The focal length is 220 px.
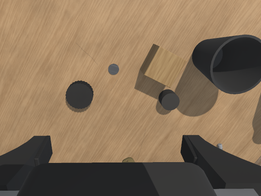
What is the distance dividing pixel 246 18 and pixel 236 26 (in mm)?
19

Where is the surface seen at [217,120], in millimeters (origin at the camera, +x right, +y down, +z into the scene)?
(160, 41, 413)

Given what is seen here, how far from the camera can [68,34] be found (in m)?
0.338

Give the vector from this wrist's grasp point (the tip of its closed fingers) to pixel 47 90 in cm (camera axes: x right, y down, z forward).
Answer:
(-13.2, -4.0, 23.7)

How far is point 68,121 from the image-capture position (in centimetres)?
38.5

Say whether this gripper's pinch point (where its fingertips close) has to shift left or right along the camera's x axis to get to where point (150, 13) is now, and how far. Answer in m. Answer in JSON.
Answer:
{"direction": "right", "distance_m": 0.039}

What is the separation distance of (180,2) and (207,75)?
0.126 meters

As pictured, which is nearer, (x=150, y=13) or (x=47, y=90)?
(x=150, y=13)

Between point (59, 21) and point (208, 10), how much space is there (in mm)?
233

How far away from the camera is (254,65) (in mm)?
306

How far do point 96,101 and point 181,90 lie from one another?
15.1 cm

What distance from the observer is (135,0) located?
33.2 cm

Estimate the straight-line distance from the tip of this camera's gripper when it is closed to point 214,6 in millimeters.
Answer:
311

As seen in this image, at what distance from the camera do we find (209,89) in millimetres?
392

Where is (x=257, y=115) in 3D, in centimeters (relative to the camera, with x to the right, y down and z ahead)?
(23.5, 3.3, 41.8)

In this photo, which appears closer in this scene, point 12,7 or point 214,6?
point 12,7

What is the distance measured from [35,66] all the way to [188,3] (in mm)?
261

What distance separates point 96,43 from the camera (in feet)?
1.138

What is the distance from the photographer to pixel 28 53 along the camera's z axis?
341 millimetres

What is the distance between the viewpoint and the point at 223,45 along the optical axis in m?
0.272

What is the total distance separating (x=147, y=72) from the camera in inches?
12.72

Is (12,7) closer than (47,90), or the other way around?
(12,7)

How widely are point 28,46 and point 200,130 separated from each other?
33.5 cm

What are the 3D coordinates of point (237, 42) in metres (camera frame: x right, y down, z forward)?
(0.149, -0.078, 0.313)
